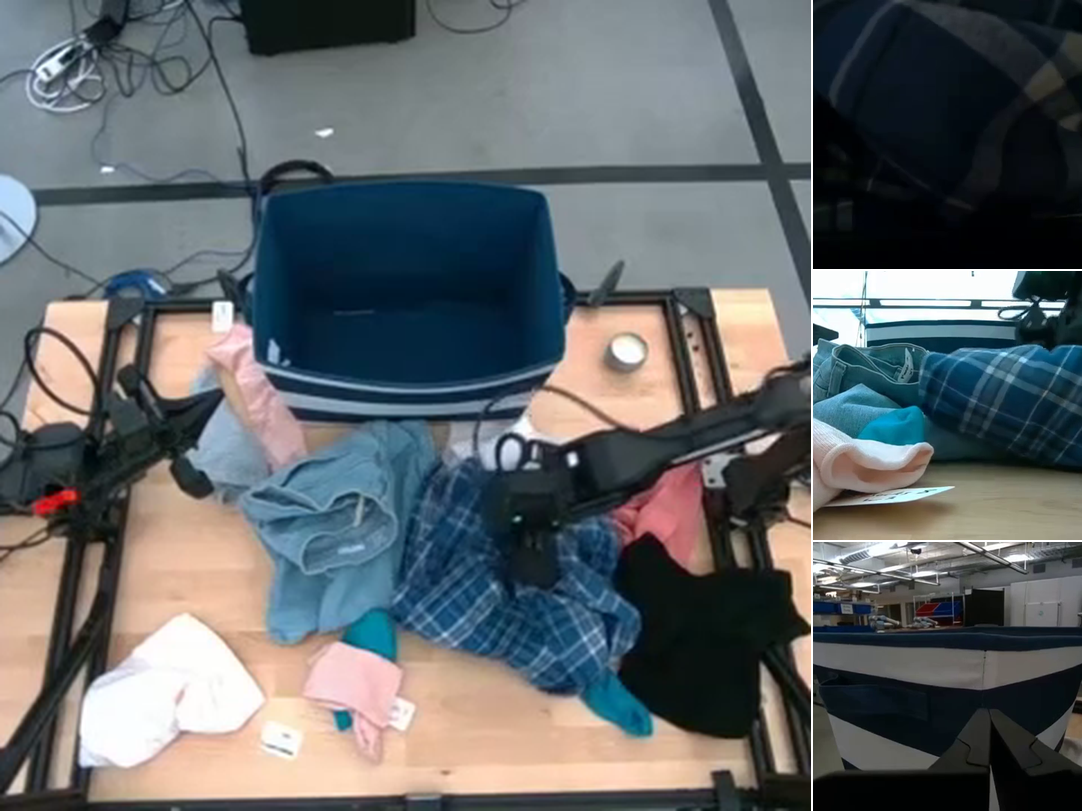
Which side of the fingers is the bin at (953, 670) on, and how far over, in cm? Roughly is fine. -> Left 2 cm
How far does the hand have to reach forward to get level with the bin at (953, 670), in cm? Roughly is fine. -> 7 cm
